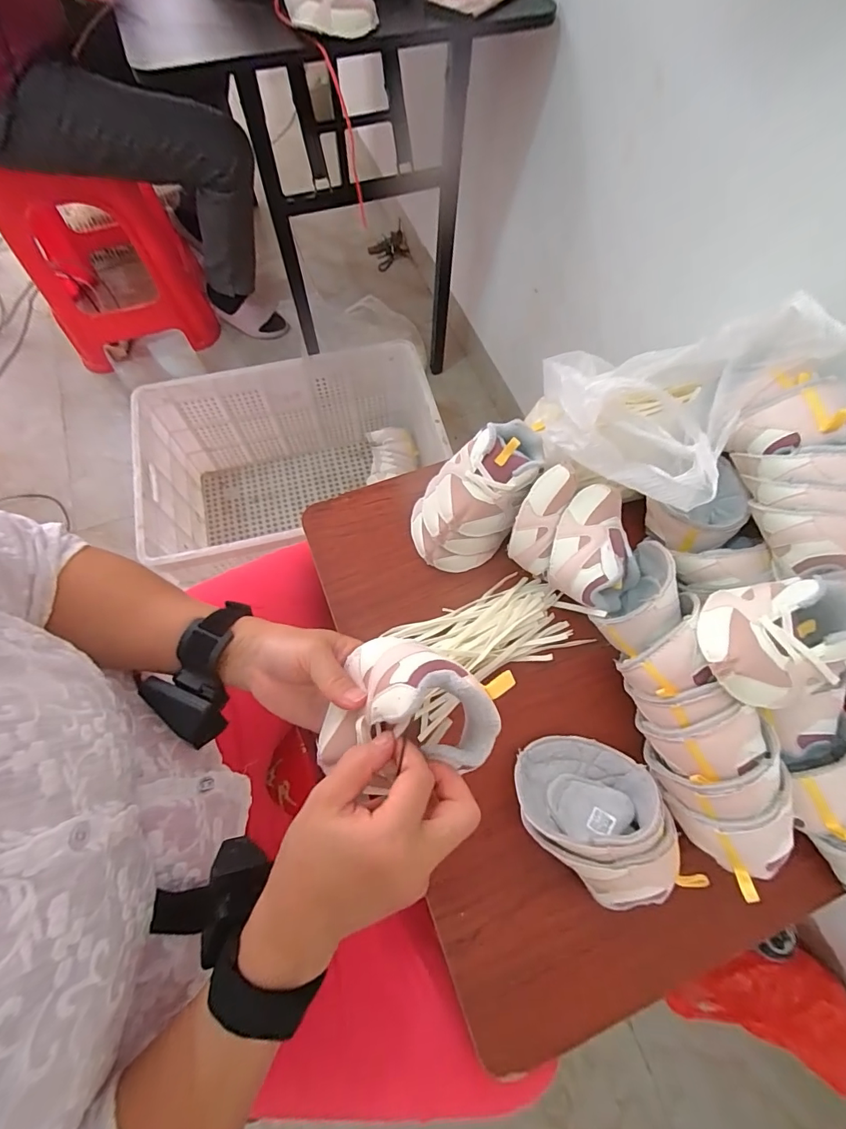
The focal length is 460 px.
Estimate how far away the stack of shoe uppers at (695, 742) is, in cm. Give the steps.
Endpoints: (629, 557), (782, 865)
Physical size ≈ 32.6 cm
Apparent size = sqrt((782 - 629)^2 + (865 - 557)^2) = 344 px
Depth = focal length * physical size / apparent size = 460 * 32.6 / 344 = 43.6 cm
